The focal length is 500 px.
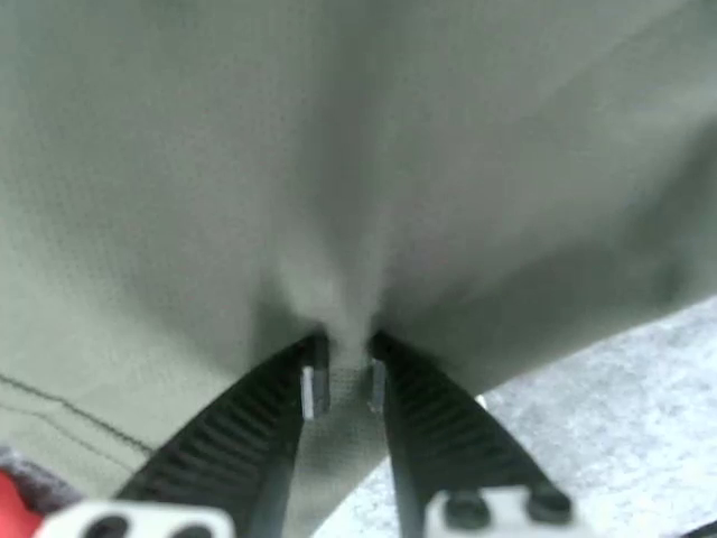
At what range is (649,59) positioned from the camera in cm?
8.6

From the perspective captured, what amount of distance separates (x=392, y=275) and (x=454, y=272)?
13 mm

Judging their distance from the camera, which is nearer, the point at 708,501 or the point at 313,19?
the point at 313,19

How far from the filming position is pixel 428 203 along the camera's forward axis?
98 mm

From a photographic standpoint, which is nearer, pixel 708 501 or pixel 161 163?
pixel 161 163

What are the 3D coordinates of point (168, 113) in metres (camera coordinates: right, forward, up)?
(-0.031, 0.084, 0.026)

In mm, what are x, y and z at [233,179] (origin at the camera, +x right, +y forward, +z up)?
(-22, 92, 16)

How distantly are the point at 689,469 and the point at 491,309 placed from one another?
118 millimetres

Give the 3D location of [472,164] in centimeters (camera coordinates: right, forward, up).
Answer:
(2.2, 9.4, 2.0)

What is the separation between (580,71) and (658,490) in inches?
6.46

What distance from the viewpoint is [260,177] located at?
0.09 m

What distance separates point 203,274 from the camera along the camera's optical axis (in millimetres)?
104

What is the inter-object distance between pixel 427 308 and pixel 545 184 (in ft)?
0.12

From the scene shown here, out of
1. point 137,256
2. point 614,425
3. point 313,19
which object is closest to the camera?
point 313,19

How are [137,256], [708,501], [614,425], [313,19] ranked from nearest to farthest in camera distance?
[313,19], [137,256], [614,425], [708,501]

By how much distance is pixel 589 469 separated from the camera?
0.17 m

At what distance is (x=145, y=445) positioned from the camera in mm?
127

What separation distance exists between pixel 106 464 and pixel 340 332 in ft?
0.23

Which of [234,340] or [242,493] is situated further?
[234,340]

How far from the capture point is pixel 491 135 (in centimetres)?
9.2

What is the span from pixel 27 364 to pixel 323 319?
0.218 feet

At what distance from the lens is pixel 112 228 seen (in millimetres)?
95

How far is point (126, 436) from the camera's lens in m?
0.13
